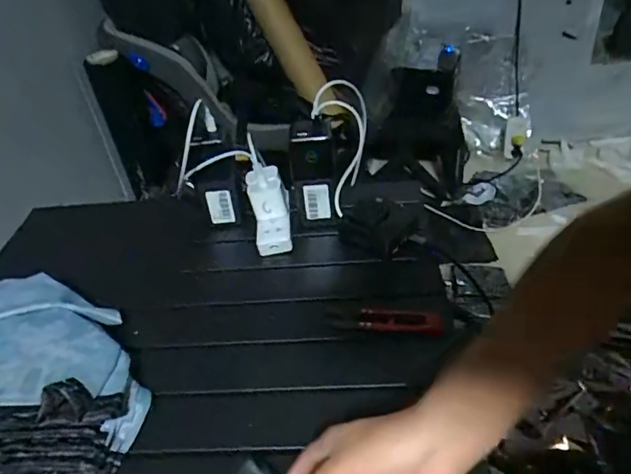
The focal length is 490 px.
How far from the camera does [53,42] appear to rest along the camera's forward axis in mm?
1065

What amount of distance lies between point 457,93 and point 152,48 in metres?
0.82

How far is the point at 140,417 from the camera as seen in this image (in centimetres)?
45.0

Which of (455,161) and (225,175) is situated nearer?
(225,175)

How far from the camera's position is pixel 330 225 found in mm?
645

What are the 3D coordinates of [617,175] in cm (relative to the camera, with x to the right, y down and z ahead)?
(85.3, -17.3, 139.4)

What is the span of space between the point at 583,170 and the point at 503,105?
30.1cm

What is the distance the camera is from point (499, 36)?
128.3 centimetres

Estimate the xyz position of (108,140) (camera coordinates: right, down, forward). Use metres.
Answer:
(-0.506, -0.237, 1.207)

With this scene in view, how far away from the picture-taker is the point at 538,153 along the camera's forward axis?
1.48 metres

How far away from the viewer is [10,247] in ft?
2.23

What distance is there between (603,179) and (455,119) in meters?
0.44

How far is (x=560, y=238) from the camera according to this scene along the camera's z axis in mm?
368

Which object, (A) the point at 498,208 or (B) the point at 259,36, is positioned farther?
(A) the point at 498,208

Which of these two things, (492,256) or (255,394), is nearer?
(255,394)

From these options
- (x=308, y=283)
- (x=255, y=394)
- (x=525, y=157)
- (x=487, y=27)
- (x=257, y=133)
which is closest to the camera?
(x=255, y=394)

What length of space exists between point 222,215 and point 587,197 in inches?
42.33

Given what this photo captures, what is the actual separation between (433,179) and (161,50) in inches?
31.79

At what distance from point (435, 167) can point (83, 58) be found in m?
0.95

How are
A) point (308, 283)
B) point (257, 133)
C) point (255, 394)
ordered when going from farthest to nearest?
point (257, 133) > point (308, 283) > point (255, 394)

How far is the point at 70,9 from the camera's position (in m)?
1.06

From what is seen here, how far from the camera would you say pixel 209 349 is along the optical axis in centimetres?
51.9

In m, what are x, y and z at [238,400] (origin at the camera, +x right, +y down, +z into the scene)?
(-0.072, 0.153, 0.462)
